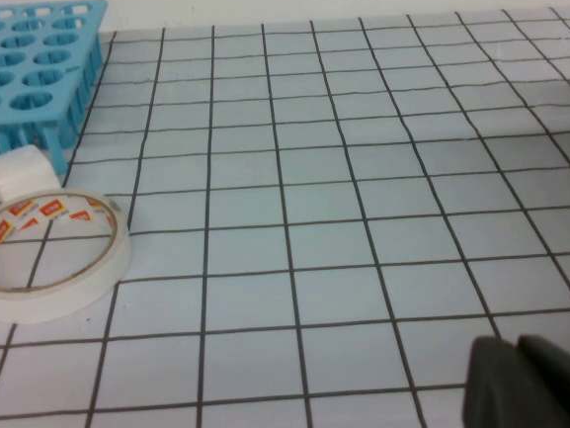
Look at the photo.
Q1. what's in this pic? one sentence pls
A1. A white surface with a dark grid holds a roll of tape and a blue rack with holes at the left, with a dark blurry shape in the bottom right corner.

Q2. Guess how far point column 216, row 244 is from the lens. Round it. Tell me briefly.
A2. Approximately 13 inches.

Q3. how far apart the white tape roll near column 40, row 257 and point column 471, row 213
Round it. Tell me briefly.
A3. About 10 inches.

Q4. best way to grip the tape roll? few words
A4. Pinch the ring's wall, one finger inside.

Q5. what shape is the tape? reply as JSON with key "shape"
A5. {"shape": "ring"}

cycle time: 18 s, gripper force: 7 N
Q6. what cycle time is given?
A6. The cycle time is 18 s.

